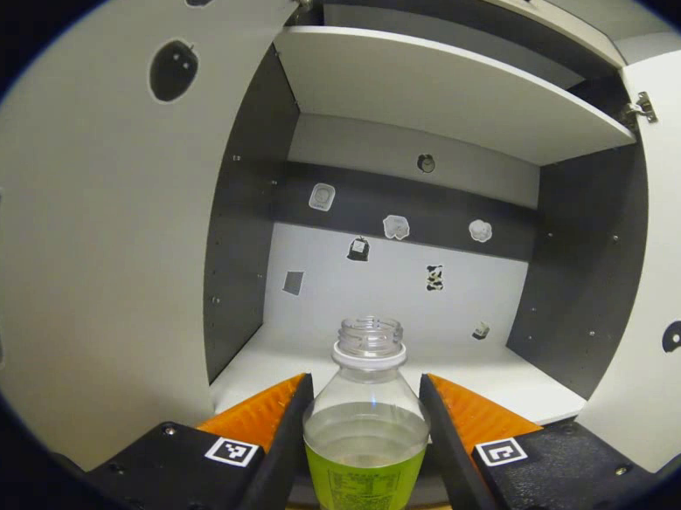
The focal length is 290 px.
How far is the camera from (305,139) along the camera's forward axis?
43.8 centimetres

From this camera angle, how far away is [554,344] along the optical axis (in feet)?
1.079

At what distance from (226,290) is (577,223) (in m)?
0.513

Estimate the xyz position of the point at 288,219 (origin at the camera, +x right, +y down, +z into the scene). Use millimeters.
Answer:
(-87, -66, 451)

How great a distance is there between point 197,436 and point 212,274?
197 millimetres

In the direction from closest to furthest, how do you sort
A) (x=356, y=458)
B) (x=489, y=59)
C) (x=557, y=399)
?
(x=356, y=458), (x=489, y=59), (x=557, y=399)

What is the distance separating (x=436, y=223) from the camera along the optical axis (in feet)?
1.468

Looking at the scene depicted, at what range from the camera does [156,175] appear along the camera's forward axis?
0.123m

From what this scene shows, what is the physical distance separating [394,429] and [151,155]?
184mm

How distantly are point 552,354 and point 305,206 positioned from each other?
494 mm

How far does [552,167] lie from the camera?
15.48 inches

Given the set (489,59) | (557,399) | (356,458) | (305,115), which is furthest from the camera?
(305,115)

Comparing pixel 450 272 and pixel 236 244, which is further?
pixel 450 272

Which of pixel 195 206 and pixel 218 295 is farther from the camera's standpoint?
pixel 218 295

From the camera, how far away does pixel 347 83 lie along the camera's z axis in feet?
1.022

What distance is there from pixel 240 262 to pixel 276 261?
0.133m

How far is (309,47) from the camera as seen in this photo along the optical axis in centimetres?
23.0

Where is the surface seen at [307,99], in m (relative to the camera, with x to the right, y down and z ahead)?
(-0.059, -0.278, 0.378)

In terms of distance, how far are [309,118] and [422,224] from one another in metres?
0.290

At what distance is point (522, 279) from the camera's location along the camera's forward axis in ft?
1.493

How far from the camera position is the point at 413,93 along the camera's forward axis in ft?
1.017

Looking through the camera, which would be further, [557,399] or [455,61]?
[557,399]

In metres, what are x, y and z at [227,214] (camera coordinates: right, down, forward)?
(-0.111, -0.045, 0.257)
